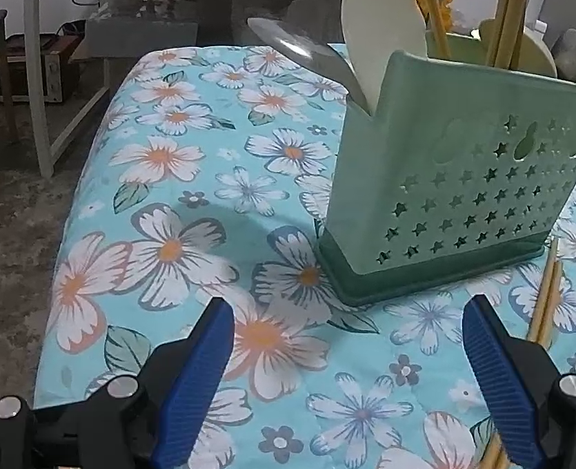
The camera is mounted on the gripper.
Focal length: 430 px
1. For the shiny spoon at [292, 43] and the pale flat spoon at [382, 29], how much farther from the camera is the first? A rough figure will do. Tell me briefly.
Roughly 26 millimetres farther from the camera.
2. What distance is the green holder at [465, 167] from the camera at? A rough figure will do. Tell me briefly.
Around 198 millimetres.
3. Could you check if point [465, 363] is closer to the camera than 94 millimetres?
no
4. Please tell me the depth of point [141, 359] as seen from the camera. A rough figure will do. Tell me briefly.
About 182 millimetres from the camera.
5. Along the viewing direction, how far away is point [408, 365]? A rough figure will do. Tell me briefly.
Somewhere near 204 millimetres.
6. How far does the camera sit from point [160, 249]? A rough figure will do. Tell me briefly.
I'd estimate 231 millimetres.
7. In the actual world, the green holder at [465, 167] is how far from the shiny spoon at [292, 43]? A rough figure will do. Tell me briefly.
The distance is about 106 millimetres.
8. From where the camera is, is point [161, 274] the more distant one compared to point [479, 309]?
yes
